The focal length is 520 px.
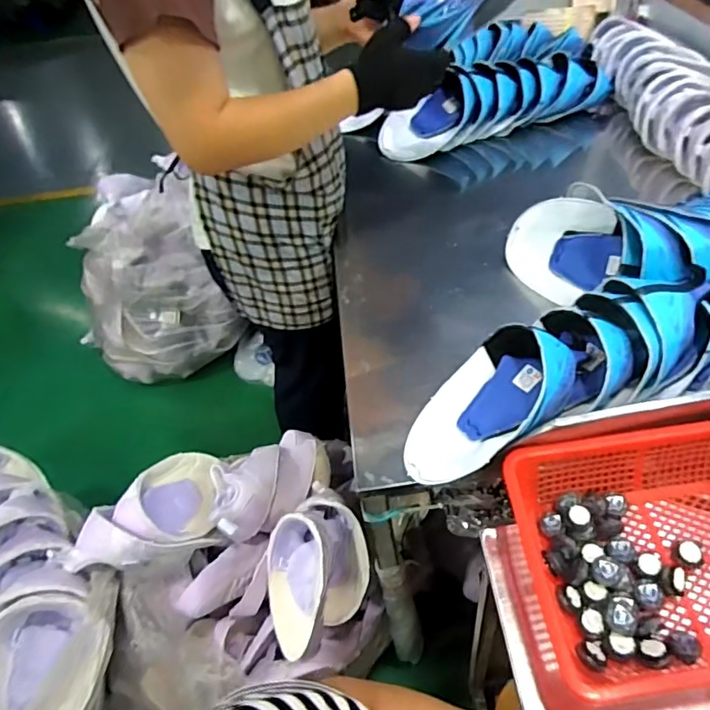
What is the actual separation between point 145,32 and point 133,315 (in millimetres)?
1135

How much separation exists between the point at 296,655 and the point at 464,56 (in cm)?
121.7

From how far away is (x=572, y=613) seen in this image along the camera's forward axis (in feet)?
1.481

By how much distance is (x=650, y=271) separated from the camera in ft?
2.063

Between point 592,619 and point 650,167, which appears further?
point 650,167

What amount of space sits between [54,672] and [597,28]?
5.281ft

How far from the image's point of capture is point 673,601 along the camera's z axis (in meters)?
0.453

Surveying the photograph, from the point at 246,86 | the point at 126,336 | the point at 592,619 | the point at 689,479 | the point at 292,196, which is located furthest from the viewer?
the point at 126,336

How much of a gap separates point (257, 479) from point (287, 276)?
0.329 m

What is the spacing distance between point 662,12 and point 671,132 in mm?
505

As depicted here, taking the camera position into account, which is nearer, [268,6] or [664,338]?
[664,338]

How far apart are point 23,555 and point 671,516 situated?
83.9 centimetres

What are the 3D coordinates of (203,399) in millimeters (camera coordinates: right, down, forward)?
(-445, 141, 1643)

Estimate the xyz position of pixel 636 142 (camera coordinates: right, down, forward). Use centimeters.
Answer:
(58.6, -43.9, 105.1)

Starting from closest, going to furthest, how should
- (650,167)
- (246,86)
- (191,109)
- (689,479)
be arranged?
(689,479), (191,109), (246,86), (650,167)

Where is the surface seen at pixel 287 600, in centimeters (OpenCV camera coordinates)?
(-9.8, 37.1, 78.7)

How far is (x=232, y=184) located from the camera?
2.639 ft

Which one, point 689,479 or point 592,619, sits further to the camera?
point 689,479

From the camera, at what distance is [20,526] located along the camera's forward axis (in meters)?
0.790

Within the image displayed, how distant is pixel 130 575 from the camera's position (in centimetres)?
84.2

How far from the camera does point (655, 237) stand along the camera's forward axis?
0.617 m

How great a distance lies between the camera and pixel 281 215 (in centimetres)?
83.0

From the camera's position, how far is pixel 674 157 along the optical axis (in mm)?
926
